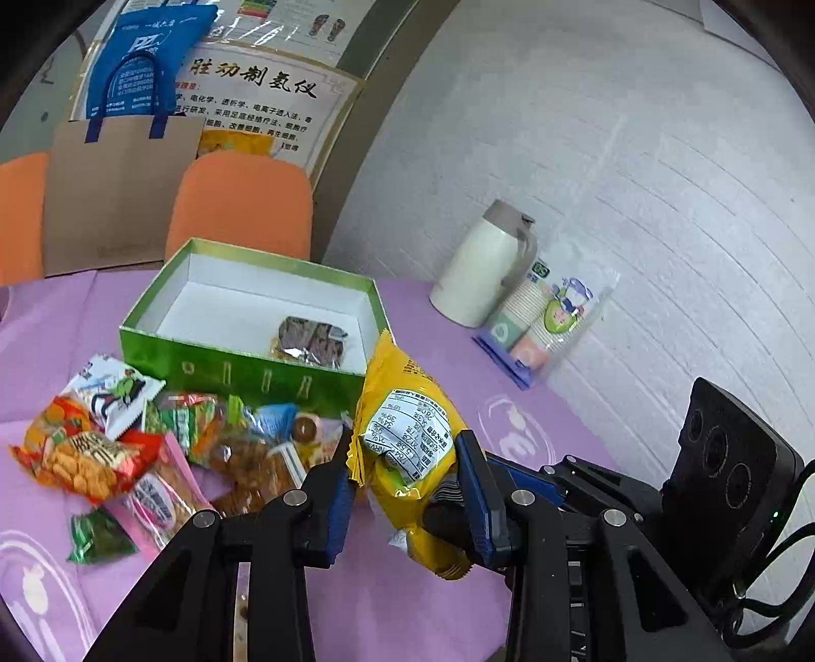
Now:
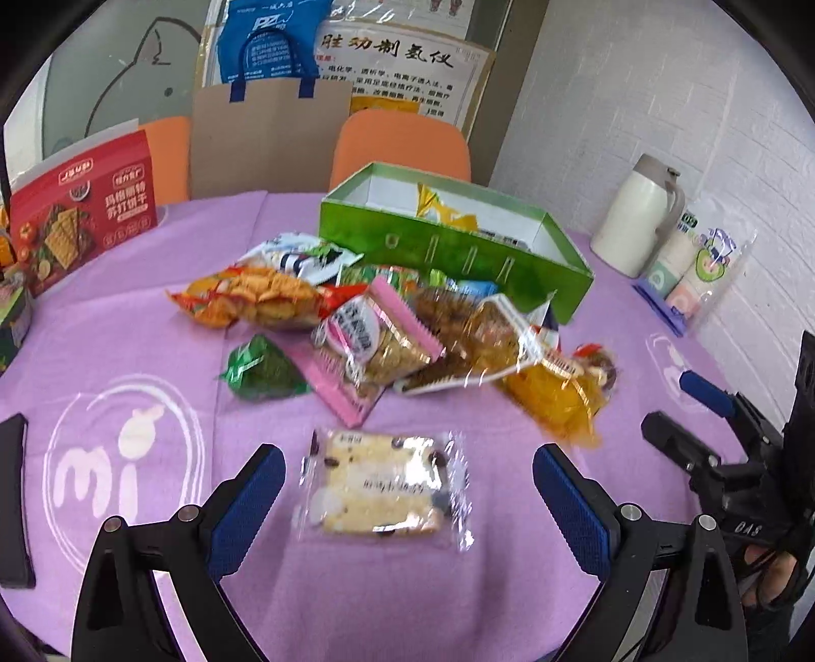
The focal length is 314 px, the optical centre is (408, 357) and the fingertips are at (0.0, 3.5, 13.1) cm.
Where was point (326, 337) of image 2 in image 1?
[134, 511]
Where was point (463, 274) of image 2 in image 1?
[263, 393]
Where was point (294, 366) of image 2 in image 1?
[120, 527]
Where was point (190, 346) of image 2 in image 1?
[41, 500]
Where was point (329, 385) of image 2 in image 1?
[150, 547]
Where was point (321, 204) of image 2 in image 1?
[119, 331]
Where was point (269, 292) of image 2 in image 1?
[79, 476]
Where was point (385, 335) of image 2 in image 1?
[179, 508]
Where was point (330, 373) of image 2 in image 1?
[148, 538]
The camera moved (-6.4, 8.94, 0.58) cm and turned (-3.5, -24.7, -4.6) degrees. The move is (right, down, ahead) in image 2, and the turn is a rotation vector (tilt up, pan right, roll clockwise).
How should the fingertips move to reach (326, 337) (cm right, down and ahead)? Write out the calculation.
Same point in image 1: (134, 511)
Lens distortion: too large to triangulate
Depth by eye ~ 18.8 cm
Right of the camera = (x - centre x) * depth / focal length = (326 - 408) * 18.8 / 314 = -4.9 cm
Down from the camera = (y - centre y) * depth / focal length = (337 - 357) * 18.8 / 314 = -1.2 cm
Offset = (right, down, depth) - fingertips = (-4.9, -1.2, 18.8) - (0.0, 3.5, 13.1) = (-4.9, -4.7, 5.7) cm
Is that point where the fingertips would close? no
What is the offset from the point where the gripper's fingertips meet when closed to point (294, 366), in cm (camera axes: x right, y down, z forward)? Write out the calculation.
Same point in image 1: (120, 527)
Lens distortion: too large to triangulate
Depth by eye ~ 18.9 cm
Right of the camera ~ -7.2 cm
Down from the camera ~ 0.5 cm
Offset = (right, down, depth) - fingertips = (-7.2, 0.5, 18.9) - (0.0, 3.5, 13.1) = (-7.2, -3.0, 5.8) cm
Is that point where the fingertips would close? no
